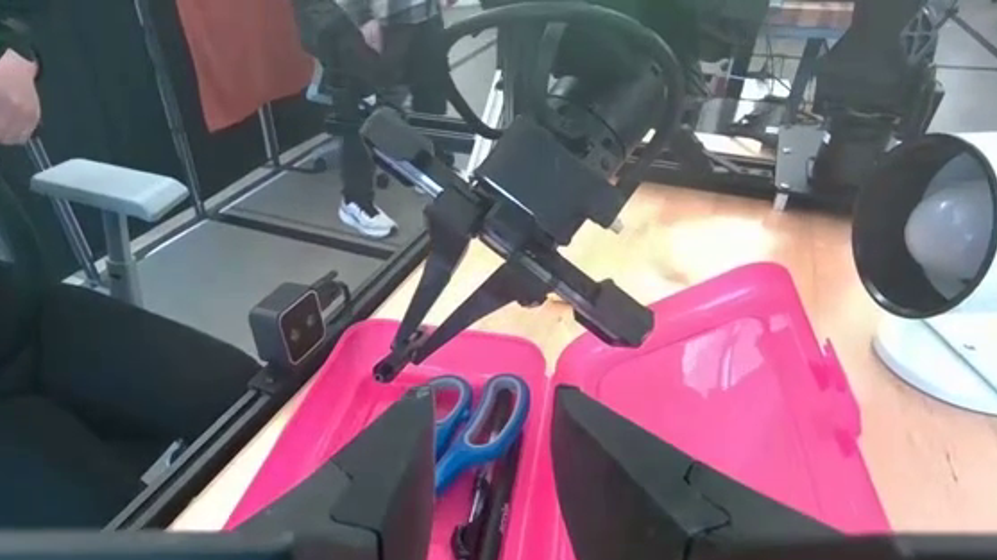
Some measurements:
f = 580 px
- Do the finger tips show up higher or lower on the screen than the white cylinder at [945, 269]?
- Lower.
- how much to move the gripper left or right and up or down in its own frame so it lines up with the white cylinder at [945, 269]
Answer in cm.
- 29.3 centimeters to the right, 3.6 centimeters down.
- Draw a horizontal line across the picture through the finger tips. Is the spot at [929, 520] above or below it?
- Below.
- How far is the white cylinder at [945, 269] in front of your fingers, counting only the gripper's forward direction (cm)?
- 24.0 centimeters.
